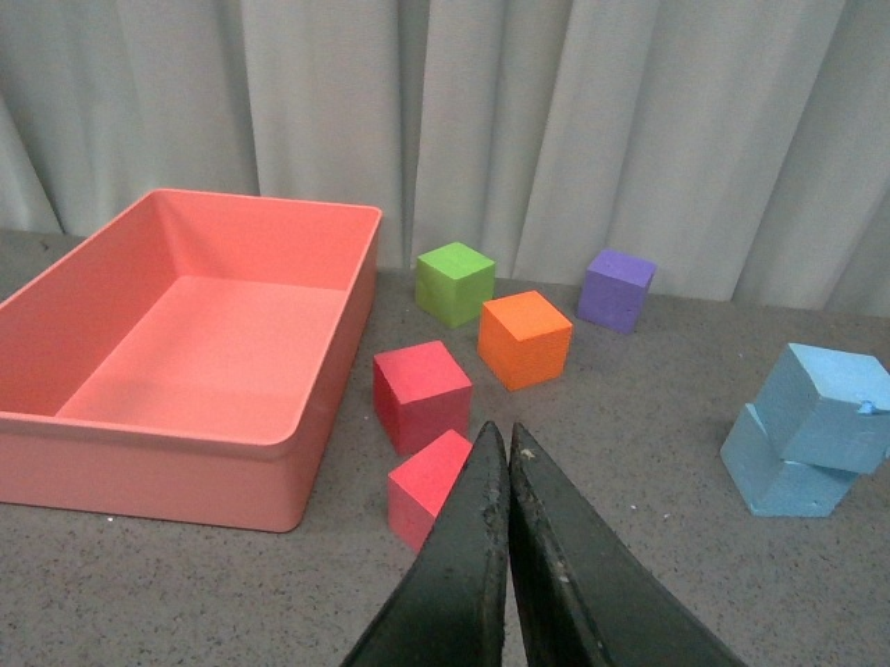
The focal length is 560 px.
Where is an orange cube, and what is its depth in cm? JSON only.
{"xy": [523, 332], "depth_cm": 48.1}
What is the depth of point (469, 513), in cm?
7.4
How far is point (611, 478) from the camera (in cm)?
43.4
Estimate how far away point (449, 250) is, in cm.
59.7
